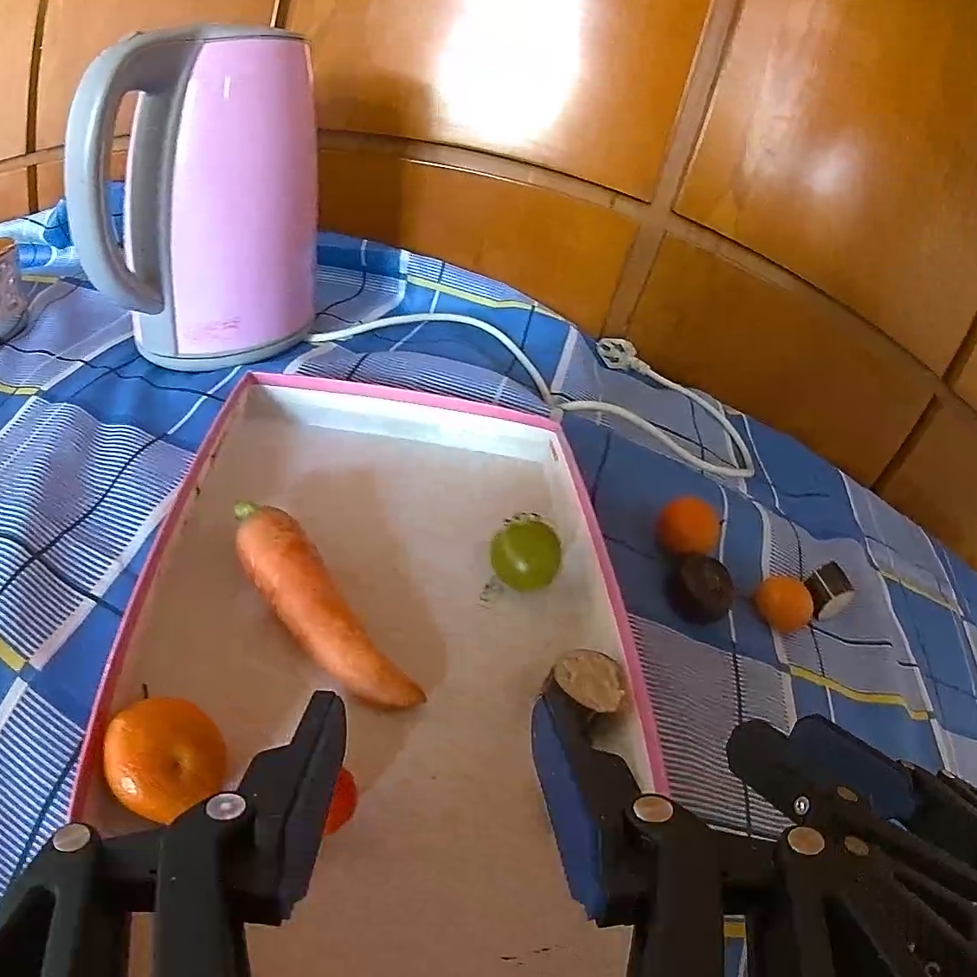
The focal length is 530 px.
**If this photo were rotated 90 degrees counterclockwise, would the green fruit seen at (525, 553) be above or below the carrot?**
Above.

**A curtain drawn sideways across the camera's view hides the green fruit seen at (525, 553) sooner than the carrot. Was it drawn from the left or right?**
Right.

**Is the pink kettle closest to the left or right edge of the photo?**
Left.

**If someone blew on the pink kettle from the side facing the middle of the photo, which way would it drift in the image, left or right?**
Left.

